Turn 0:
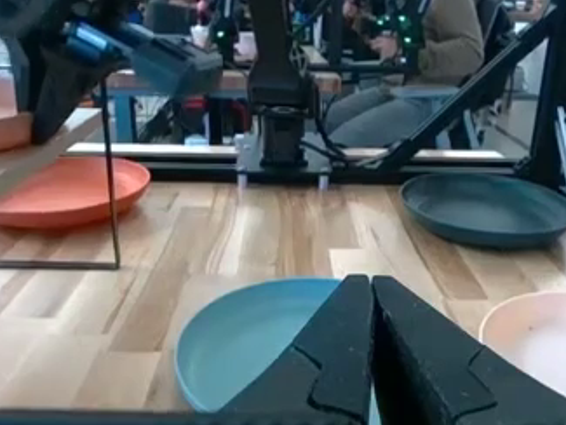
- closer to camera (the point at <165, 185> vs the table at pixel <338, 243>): The table at pixel <338, 243>
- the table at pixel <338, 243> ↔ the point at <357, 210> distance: 10 centimetres
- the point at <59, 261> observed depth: 54 centimetres
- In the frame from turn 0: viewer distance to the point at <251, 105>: 72 centimetres
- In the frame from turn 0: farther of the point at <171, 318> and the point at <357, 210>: The point at <357, 210>
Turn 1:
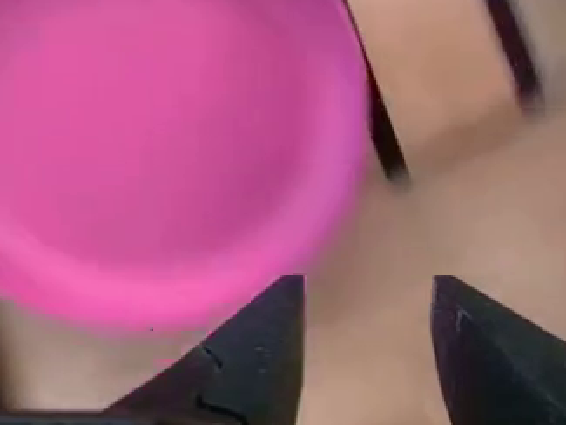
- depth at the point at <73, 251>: 26 centimetres
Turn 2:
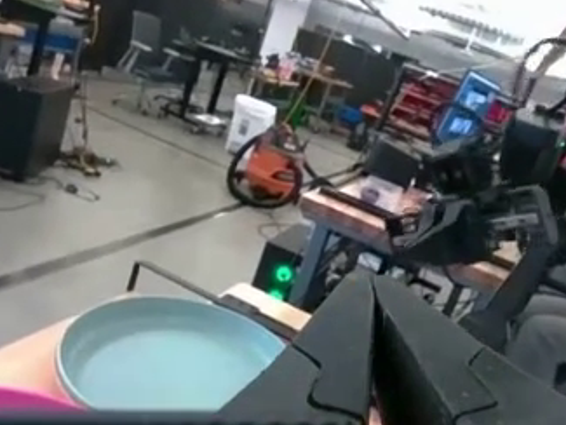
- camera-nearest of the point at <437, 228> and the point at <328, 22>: The point at <437, 228>
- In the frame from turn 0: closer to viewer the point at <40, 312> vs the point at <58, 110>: The point at <58, 110>
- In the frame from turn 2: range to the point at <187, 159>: 513 centimetres
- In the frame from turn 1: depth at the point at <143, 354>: 27 centimetres
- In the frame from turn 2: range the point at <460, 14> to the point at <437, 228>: 501 centimetres
